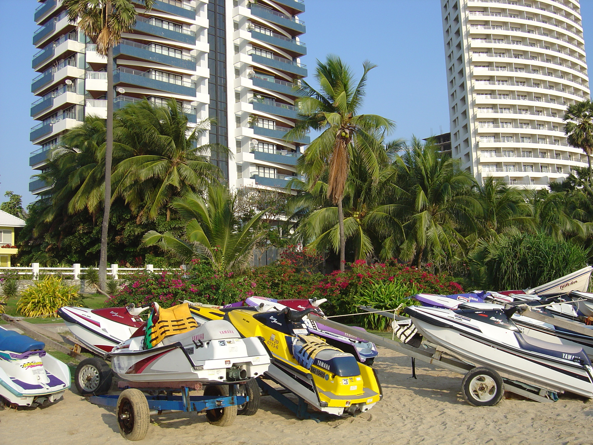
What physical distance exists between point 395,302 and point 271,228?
16.2 metres

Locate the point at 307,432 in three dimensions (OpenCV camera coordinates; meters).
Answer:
(0.13, 2.62, 6.06)

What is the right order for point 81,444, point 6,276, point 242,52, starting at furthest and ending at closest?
point 242,52 → point 6,276 → point 81,444

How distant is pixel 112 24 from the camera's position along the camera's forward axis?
67.7ft

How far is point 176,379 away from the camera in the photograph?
18.6 ft

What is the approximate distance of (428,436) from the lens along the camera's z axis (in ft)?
19.3

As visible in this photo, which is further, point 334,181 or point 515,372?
point 334,181

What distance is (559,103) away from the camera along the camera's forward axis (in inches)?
2891

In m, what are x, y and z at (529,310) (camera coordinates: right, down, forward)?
(4.10, 1.54, 8.56)

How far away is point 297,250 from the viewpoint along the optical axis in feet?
88.8

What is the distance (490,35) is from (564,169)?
22.7 m

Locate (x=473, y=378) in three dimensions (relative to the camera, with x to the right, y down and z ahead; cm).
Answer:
(257, 227, 709)

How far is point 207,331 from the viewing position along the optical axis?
572cm

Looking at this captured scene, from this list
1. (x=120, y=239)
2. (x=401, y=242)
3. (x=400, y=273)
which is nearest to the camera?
(x=400, y=273)

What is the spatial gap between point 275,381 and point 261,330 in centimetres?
74

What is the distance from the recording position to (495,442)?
5637mm

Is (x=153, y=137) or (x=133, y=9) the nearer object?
(x=133, y=9)

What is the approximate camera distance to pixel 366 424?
6.42 metres

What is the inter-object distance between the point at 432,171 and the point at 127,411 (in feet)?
71.2

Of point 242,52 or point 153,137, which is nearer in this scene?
point 153,137

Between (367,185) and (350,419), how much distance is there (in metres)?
19.8

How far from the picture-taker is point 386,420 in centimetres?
662

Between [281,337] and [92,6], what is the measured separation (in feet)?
63.3
